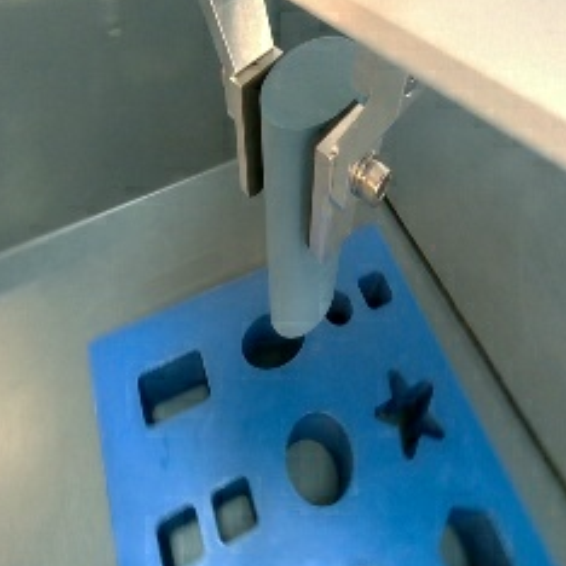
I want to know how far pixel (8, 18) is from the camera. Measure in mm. 253 mm from the camera.
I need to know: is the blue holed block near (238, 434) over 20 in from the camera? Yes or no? No
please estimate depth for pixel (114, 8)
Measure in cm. Approximately 27.9 cm.
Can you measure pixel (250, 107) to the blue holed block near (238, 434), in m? roughly 0.158 m
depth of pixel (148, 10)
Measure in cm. It's roughly 29.0 cm from the lens.
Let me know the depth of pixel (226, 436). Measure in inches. Close to 9.2 in.
